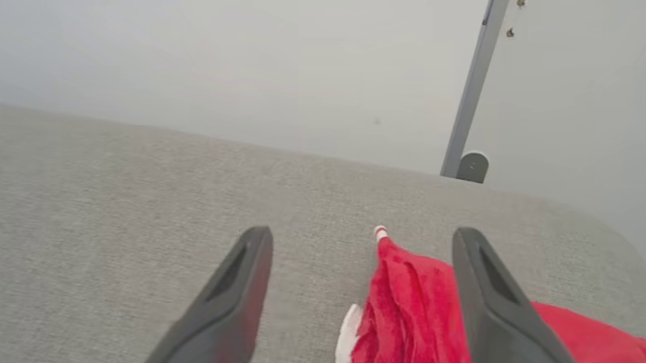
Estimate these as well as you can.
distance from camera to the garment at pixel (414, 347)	0.23 m
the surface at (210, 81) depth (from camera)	0.62 m
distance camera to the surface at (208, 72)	0.61 m
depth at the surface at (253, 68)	0.60 m
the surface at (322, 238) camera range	0.35 m
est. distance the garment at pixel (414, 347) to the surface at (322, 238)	0.13 m
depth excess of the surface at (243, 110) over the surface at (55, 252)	0.33 m
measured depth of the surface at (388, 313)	0.26 m
